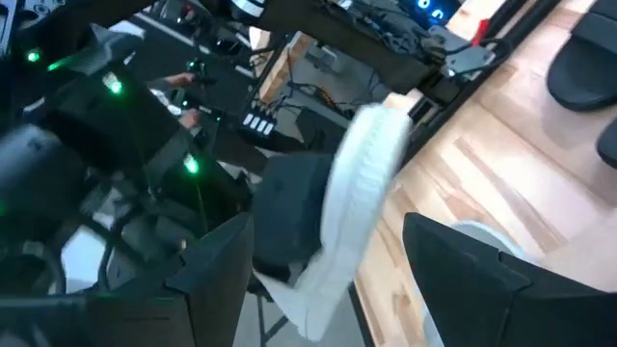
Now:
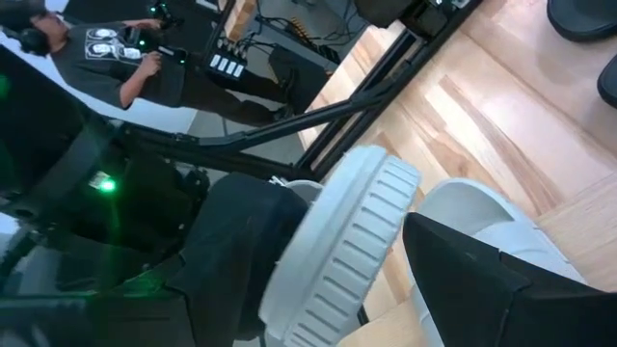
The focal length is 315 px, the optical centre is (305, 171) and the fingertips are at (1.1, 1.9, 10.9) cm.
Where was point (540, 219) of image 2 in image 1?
[543, 257]
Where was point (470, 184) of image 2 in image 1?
[480, 227]
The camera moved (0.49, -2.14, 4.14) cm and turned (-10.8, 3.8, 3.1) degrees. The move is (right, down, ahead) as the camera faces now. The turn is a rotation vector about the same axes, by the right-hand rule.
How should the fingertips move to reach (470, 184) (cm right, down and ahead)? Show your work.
In image 1: (480, 227)
Lens distortion: small
Without the rotation = (480, 227) rotated by (10.8, -3.8, -3.1) degrees = (453, 158)
Disparity in y = 158 − 184 = -26 px
Pixels from centre = 158 − 171 = -13 px
Depth = (focal length × move down − pixels from centre × move ahead) ÷ disparity = (315 × (-2.14) − (-13) × 4.14) ÷ (-26) = (-674.1 − (-53.82)) ÷ (-26) = -620.28 ÷ (-26) = 23.9 cm
Right of the camera = (x − centre x) × depth ÷ focal length = (470 − 305) × 23.9 ÷ 315 = 12.5 cm
Down from the camera = (y − centre y) × depth ÷ focal length = (184 − 171) × 23.9 ÷ 315 = 1.0 cm
Offset = (right, down, depth) − fingertips = (12.5, 1.0, 23.9) − (1.1, 1.9, 10.9) = (11.4, -0.9, 13.0) cm
Between the fingers? no
